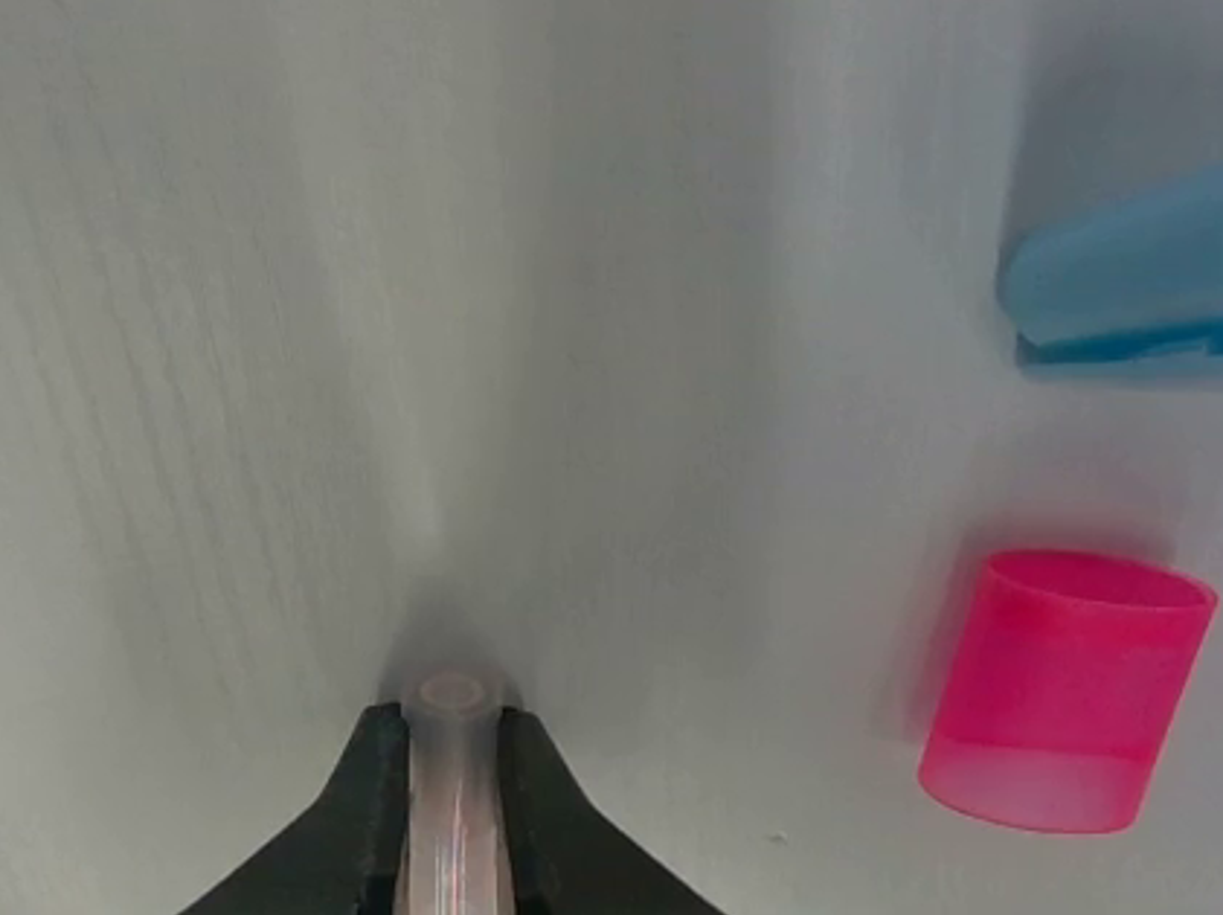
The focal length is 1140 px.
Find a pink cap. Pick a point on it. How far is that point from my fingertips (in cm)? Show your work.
Where the fingertips would meet: pixel (457, 739), depth ≈ 14.9 cm
Pink cap: pixel (1064, 686), depth ≈ 13.0 cm
Forward = object depth - fingertip depth = 13.0 - 14.9 = -1.9 cm
Right of the fingertips ≈ 7.0 cm
Down from the fingertips ≈ -0.8 cm
Distance = √(forward² + right² + down²) = √((-1.9)² + 7.0² + (-0.8)²) = 7.3 cm
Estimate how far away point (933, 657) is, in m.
0.143
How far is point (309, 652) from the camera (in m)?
0.147
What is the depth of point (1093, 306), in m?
0.106
